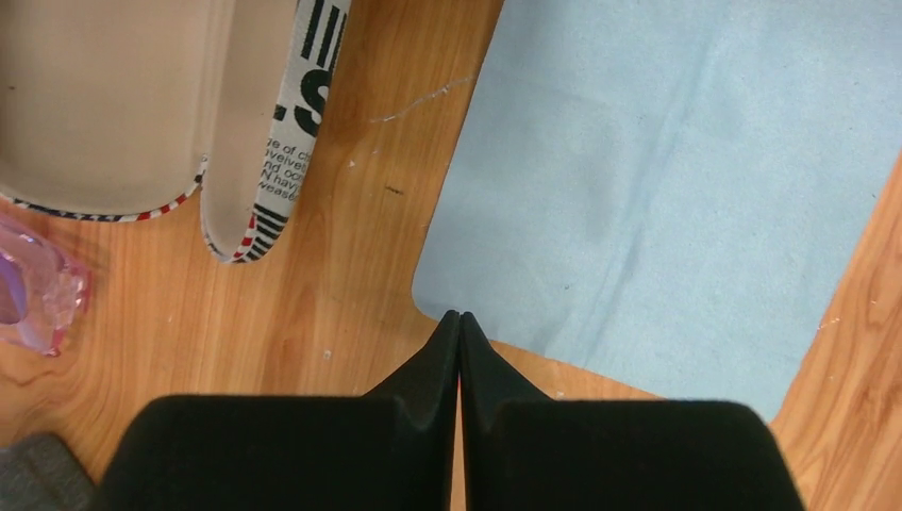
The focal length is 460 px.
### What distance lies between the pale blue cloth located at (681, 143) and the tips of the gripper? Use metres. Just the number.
0.092

